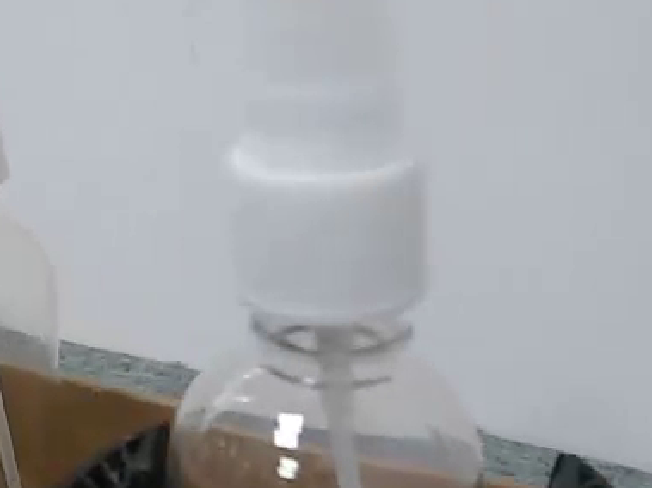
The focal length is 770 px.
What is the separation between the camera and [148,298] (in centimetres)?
31.3

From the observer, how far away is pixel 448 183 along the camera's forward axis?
269 mm

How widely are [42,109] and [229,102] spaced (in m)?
0.082

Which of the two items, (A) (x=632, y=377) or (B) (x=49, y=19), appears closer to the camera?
(A) (x=632, y=377)

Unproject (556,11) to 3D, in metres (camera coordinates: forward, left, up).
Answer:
(0.246, -0.068, 0.069)

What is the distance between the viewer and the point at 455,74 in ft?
0.852

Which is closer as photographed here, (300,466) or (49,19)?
(300,466)

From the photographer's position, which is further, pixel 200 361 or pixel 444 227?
pixel 200 361

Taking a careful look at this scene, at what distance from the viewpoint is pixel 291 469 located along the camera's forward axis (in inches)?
3.91

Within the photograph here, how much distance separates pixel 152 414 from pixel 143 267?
0.141 metres

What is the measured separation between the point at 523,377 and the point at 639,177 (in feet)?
0.254

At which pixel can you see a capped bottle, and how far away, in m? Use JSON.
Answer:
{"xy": [327, 464], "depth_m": 0.099}

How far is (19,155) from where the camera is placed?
0.315 meters

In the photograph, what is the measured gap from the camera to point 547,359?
274 millimetres

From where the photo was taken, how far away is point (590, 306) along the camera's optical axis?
265mm

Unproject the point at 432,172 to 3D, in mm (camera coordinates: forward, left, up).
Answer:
(270, -36, 24)

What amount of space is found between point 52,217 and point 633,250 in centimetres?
22.0

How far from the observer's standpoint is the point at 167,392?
294 millimetres
